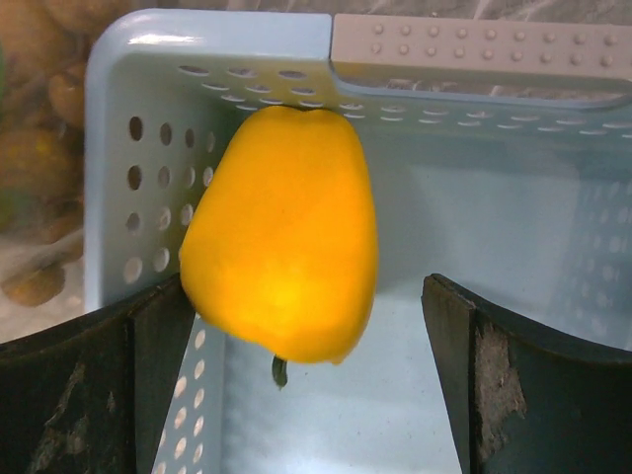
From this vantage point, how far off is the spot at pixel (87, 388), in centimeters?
8.0cm, roughly.

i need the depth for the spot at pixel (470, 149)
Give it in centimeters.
Roughly 16.9cm from the viewpoint.

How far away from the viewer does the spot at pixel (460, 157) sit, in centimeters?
The spot at pixel (460, 157) sits about 17.0cm away.

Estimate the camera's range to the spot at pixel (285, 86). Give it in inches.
About 4.7in from the camera.

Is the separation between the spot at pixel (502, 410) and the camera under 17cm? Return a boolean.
true

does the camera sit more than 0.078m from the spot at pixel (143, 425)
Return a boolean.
true

